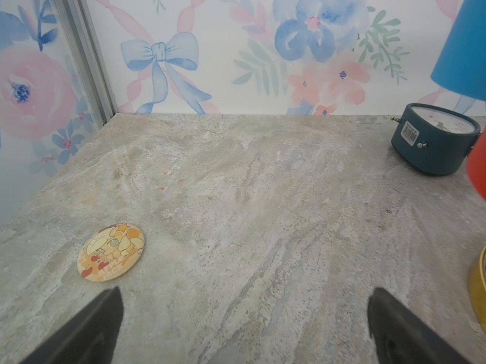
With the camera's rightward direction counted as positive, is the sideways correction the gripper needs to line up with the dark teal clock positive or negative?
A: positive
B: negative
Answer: A
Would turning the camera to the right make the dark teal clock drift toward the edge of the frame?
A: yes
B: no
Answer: B
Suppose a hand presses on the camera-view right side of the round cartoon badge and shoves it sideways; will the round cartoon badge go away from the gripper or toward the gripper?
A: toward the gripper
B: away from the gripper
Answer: B
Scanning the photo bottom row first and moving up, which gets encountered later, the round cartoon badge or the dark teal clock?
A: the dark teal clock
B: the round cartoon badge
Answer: A
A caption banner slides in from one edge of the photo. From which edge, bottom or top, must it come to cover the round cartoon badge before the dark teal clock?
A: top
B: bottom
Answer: B
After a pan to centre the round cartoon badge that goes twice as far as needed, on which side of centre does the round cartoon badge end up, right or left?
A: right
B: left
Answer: A
